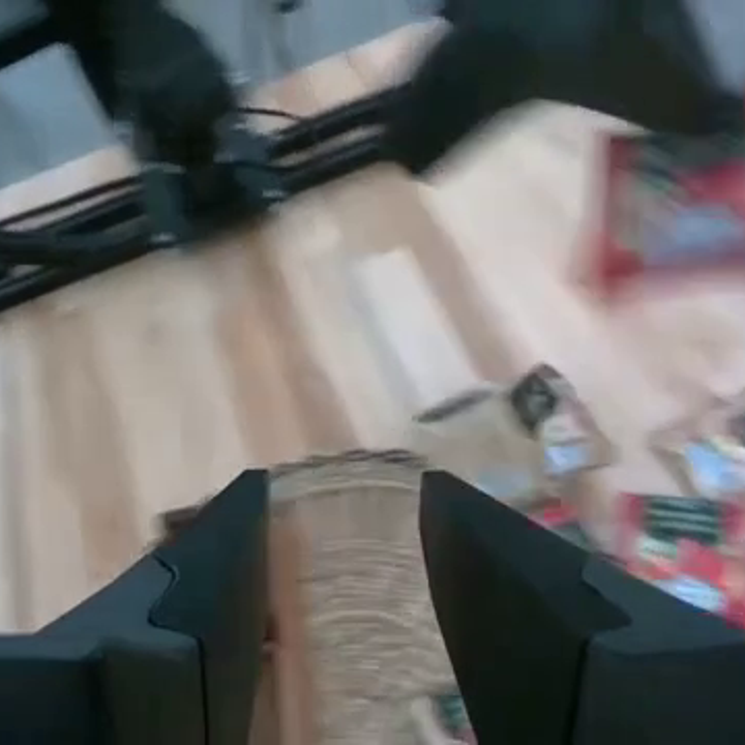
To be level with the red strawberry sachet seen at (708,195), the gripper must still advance 12.4 cm.
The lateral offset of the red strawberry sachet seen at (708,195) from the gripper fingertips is 12.5 cm right.
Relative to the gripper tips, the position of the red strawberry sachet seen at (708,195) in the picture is higher.
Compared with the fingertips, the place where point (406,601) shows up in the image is lower.
